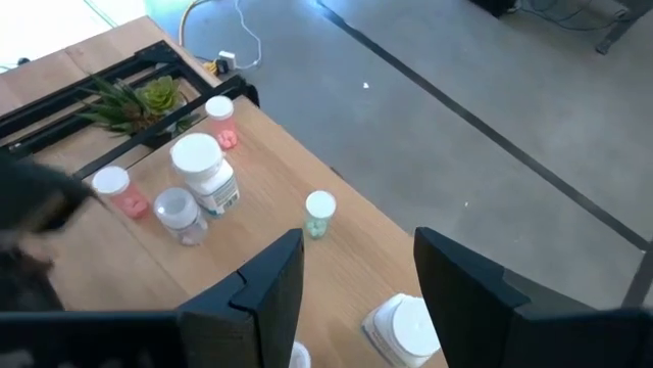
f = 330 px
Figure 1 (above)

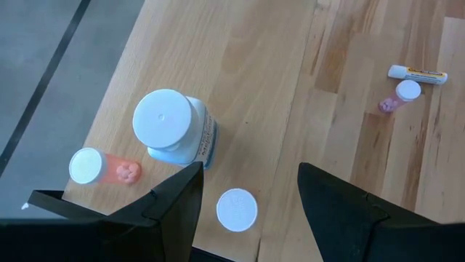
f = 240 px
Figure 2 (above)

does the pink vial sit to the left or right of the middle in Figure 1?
Left.
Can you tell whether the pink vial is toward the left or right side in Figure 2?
Right.
